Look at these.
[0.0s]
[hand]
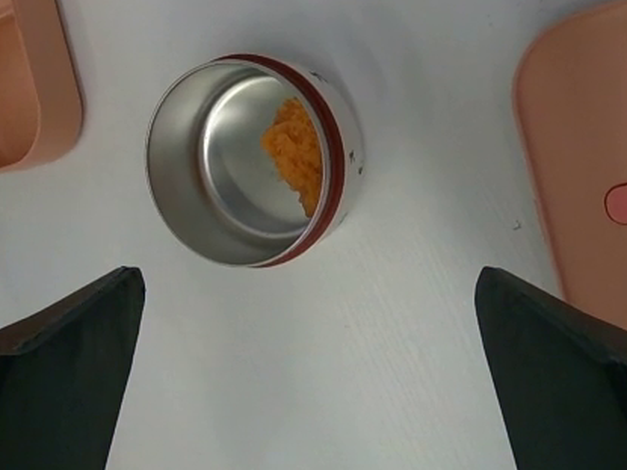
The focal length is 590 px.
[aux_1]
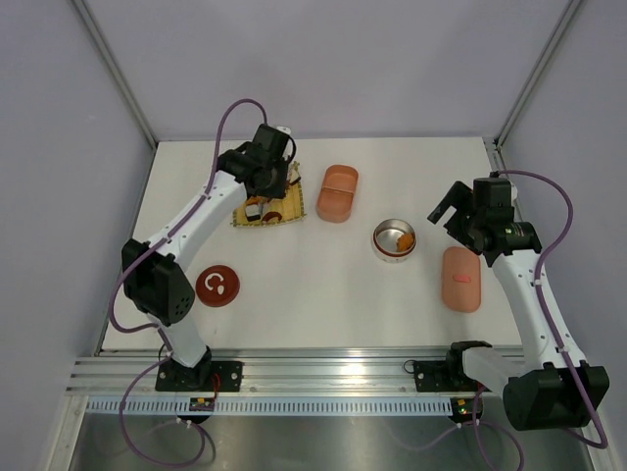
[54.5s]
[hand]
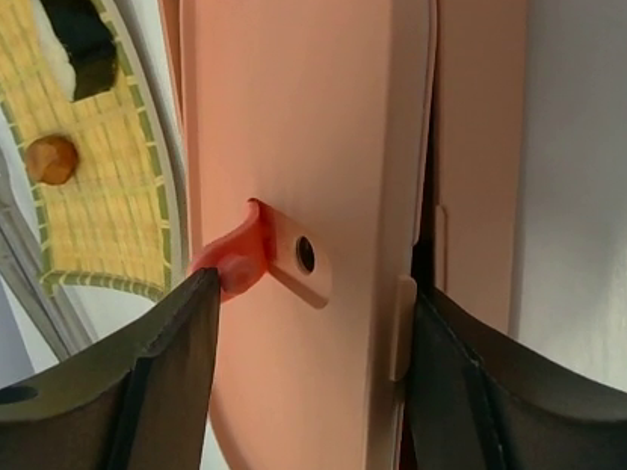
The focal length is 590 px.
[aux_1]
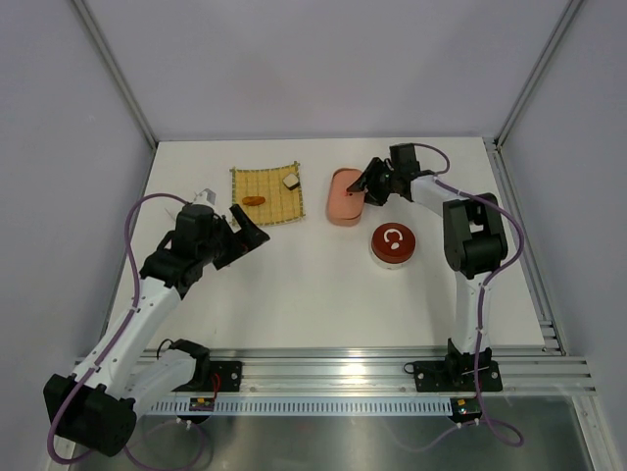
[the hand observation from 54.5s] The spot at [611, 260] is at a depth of 14.6 cm.
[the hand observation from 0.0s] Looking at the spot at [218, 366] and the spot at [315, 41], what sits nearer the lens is the spot at [315, 41].
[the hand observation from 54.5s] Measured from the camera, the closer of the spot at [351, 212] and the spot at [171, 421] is the spot at [171, 421].
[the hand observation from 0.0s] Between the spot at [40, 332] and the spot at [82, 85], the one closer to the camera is the spot at [40, 332].
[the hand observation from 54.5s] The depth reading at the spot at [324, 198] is 13.1 cm.
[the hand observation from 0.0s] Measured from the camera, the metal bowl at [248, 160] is 35.9 cm away.
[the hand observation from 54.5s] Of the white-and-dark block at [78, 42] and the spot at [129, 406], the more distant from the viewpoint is the white-and-dark block at [78, 42].
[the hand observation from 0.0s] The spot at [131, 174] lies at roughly 40.4 cm from the camera.
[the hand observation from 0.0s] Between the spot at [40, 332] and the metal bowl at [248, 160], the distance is 26.6 cm.
